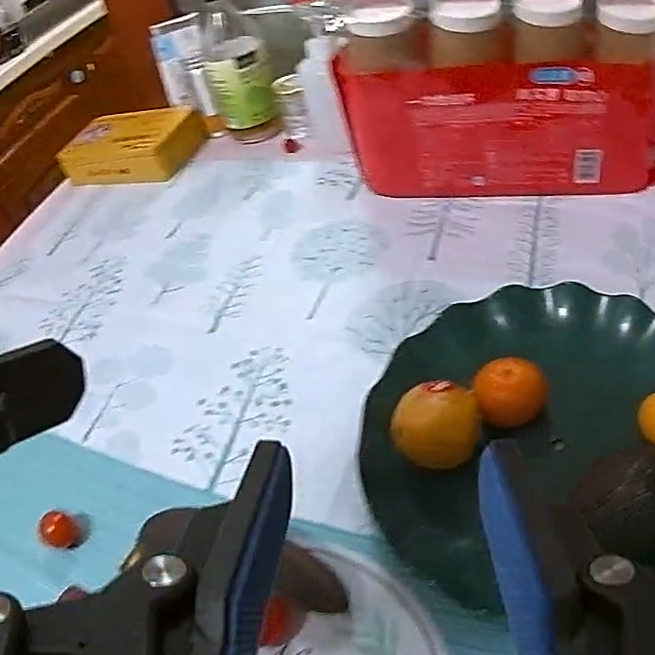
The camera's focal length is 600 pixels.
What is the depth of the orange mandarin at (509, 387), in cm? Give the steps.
True size ≈ 4.5 cm
Opposite edges: (498, 358), (525, 425)
Apparent size = √((525 - 498)² + (425 - 358)²) = 72 px
Depth = focal length × true size / apparent size = 600 × 4.5 / 72 = 37.5 cm
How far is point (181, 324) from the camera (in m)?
0.495
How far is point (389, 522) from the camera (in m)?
0.320
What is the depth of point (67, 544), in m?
0.347
